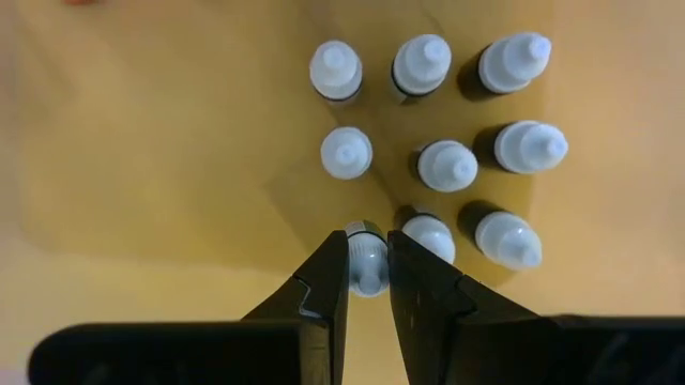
Q: If a vertical line is drawn on the image halfway between the tiny white-capped dropper bottle @ (422, 62) and the white cap @ (531, 144), is the white cap @ (531, 144) to its left or right?
A: right
Q: Counting objects from the left edge of the photo, would the white cap @ (531, 144) be counted before the tiny white-capped dropper bottle @ (422, 62)?
A: no
Q: Rotate this image 180 degrees: would the white cap @ (531, 144) then appear higher than the tiny white-capped dropper bottle @ (422, 62)?
A: yes
